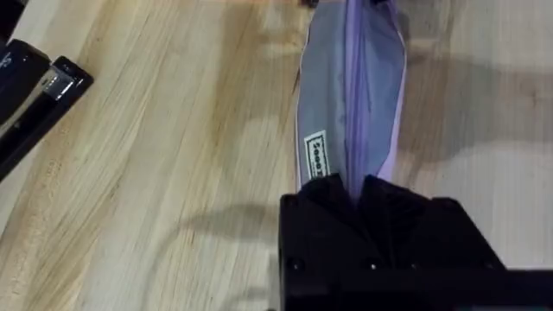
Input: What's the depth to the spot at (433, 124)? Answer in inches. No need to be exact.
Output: Approximately 11 inches.
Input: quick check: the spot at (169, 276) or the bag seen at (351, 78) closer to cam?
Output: It looks like the bag seen at (351, 78) is nearer.
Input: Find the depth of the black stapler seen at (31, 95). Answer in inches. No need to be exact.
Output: Its depth is about 11 inches.
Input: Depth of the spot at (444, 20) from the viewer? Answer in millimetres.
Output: The depth is 307 millimetres.
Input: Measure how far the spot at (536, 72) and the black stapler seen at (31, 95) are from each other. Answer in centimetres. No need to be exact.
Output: Straight line: 46 centimetres.
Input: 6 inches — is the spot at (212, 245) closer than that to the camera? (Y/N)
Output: N
